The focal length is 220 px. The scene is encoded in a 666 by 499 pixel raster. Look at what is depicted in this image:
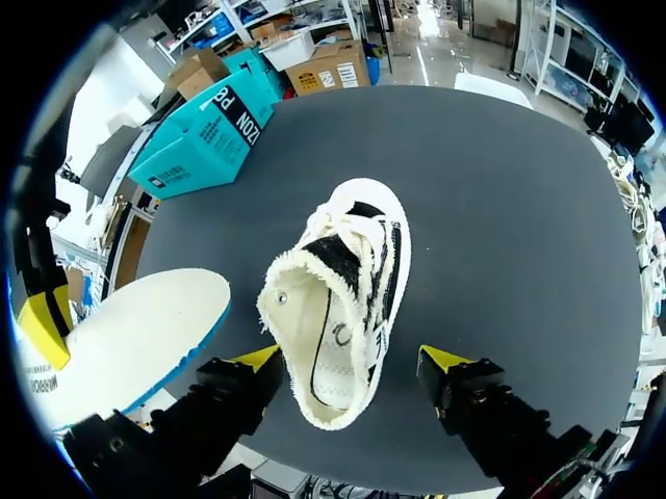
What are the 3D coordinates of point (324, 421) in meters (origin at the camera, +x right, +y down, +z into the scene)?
(-0.022, 0.145, 0.164)

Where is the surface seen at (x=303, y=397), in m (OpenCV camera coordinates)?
(-0.042, 0.124, 0.175)

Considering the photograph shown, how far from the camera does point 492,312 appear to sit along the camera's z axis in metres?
0.199

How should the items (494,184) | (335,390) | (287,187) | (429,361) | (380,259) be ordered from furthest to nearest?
(287,187) → (494,184) → (335,390) → (380,259) → (429,361)

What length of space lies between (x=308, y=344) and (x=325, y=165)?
25.5 centimetres

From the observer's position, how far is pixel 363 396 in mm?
160

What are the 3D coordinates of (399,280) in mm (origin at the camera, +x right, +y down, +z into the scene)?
(50, 15, 208)

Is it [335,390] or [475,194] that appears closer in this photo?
[335,390]

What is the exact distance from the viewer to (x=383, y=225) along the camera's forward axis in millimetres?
189

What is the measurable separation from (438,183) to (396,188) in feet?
0.189

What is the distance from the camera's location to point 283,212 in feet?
0.986

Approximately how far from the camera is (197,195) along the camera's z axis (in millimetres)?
383

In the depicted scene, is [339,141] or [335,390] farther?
[339,141]

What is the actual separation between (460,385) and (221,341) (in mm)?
309

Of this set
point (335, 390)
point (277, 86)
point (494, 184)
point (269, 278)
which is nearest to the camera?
point (269, 278)

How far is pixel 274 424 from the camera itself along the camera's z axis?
214 mm

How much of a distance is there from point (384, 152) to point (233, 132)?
0.282 metres

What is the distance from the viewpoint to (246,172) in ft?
1.169

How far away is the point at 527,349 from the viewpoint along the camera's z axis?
174 millimetres

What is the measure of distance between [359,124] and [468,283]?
0.311m

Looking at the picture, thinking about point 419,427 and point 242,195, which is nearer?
point 419,427

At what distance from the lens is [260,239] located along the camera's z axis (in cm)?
29.6

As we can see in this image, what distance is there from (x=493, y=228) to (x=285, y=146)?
0.366 metres
